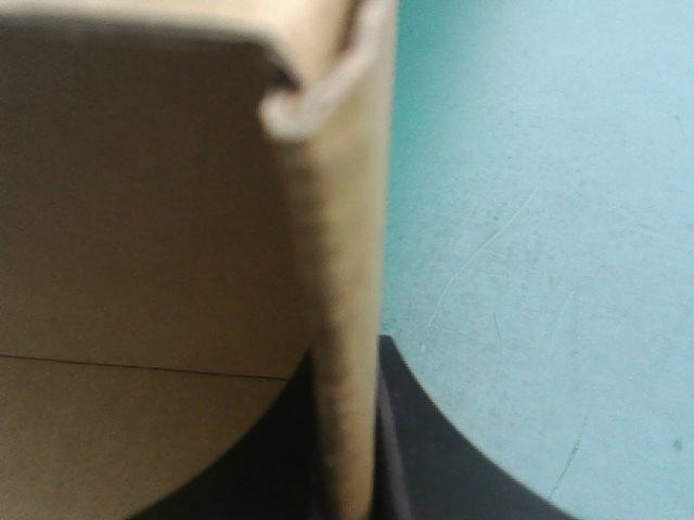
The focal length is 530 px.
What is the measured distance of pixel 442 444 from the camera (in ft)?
0.26

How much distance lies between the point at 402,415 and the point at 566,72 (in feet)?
0.92

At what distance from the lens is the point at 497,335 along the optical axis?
22.8cm

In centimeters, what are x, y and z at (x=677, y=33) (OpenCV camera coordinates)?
(19.5, -11.9, 31.7)

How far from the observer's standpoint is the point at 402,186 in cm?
27.5

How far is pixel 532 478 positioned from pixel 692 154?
18.1cm

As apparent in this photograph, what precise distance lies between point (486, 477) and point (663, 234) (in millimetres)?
220

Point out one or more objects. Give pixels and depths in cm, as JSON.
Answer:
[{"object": "teal-green cover", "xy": [542, 217], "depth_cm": 25.8}]

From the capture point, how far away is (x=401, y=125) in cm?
29.8

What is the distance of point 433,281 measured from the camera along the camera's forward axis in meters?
0.24

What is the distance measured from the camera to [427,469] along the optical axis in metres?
0.07

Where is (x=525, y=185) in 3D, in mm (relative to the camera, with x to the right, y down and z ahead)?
(90, -25, 268)

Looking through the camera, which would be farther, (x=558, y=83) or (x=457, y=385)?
(x=558, y=83)

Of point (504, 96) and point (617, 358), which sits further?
point (504, 96)

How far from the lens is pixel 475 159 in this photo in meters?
0.28

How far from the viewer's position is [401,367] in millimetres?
104

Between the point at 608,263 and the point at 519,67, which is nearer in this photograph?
the point at 608,263

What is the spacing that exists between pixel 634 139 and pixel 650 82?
0.04 meters
